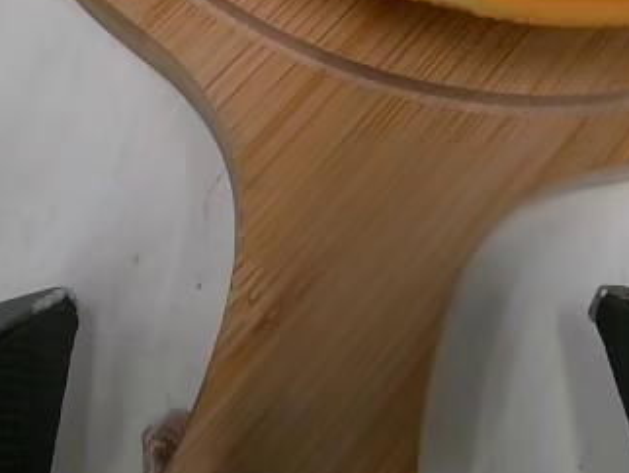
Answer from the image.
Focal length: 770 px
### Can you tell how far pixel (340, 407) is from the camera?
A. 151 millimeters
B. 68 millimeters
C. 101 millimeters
C

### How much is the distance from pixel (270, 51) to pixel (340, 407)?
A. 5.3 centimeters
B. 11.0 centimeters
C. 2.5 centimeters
A

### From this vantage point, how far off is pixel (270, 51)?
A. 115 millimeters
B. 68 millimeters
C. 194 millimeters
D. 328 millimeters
A

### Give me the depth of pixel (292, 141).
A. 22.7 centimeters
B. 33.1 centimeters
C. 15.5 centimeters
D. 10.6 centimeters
D

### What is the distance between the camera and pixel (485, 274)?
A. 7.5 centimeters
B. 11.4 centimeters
B

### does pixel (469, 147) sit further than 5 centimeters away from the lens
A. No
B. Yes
B

